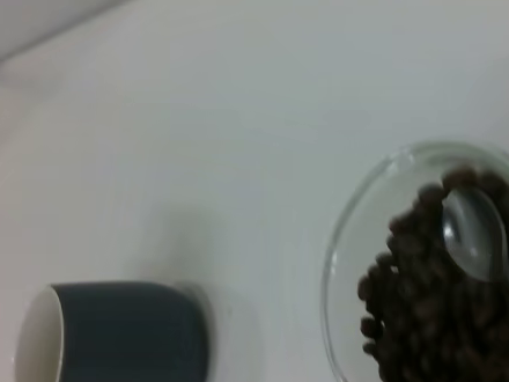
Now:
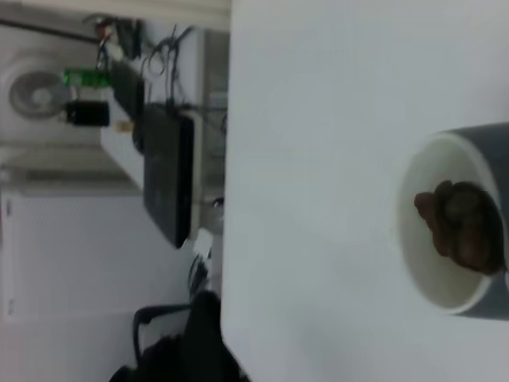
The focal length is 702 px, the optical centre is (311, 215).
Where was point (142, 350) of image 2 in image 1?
out of view
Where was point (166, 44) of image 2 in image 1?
out of view
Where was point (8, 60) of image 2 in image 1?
out of view
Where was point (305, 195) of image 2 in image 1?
[3, 359]
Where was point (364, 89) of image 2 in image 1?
[53, 263]
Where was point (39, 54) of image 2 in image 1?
out of view
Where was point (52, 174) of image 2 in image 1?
out of view
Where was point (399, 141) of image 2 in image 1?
hidden
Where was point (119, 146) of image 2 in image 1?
out of view
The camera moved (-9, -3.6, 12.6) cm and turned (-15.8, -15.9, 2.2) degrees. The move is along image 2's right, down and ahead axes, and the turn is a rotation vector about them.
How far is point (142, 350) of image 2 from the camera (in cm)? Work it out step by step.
Same point in image 1: out of view, so can't triangulate
Estimated depth ≈ 293.4 cm
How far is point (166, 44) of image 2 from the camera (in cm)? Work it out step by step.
Same point in image 1: out of view, so can't triangulate
Estimated depth ≈ 144.4 cm
